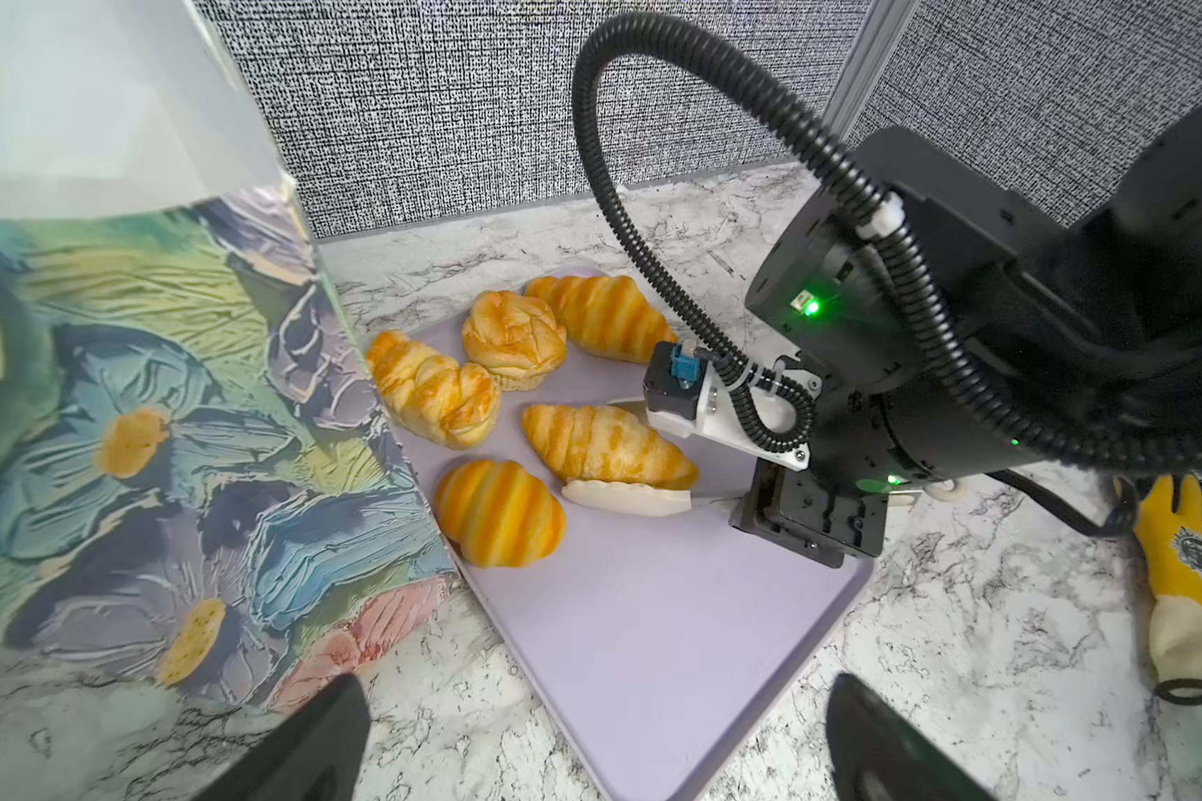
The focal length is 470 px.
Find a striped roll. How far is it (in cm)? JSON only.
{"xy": [500, 511], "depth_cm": 30.1}
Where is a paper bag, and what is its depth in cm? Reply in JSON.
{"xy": [138, 408], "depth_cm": 11.7}
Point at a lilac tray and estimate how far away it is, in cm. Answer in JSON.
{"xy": [663, 641], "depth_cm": 31.7}
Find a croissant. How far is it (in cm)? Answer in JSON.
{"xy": [598, 444], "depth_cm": 33.8}
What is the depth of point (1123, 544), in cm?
42.2
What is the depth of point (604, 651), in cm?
30.9
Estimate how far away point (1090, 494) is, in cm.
44.7
